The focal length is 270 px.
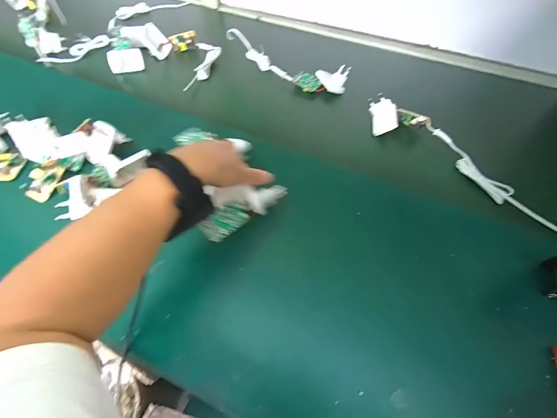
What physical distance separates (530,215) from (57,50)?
934mm

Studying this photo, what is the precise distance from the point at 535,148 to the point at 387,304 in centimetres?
56.5

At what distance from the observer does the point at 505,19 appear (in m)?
0.665

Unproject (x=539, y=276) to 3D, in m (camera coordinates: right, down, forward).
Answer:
(0.325, 0.085, 0.341)

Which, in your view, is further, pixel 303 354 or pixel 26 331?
pixel 303 354

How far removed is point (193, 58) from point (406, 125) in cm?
49.3

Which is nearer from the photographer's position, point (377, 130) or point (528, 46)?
point (377, 130)

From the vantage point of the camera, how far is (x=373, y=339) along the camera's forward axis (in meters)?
0.444

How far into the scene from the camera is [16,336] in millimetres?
169

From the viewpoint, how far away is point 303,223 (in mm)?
517

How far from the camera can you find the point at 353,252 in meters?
0.482

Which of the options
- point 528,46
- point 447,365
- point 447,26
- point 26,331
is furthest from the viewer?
point 447,26

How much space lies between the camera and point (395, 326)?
0.428 m

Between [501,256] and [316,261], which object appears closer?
[501,256]

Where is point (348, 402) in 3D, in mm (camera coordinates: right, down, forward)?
(110, 306, 431)

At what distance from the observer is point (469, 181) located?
1.388 ft

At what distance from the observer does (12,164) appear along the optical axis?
1.384 feet

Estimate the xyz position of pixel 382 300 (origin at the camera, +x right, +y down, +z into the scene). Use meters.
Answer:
(0.170, 0.150, 0.447)

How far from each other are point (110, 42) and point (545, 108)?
0.957m

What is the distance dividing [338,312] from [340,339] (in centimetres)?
4.3

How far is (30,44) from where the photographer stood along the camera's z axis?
1.957ft

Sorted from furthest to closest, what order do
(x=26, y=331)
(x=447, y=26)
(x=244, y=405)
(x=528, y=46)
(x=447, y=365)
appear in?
(x=447, y=26)
(x=528, y=46)
(x=244, y=405)
(x=447, y=365)
(x=26, y=331)

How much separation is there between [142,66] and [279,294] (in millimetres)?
537
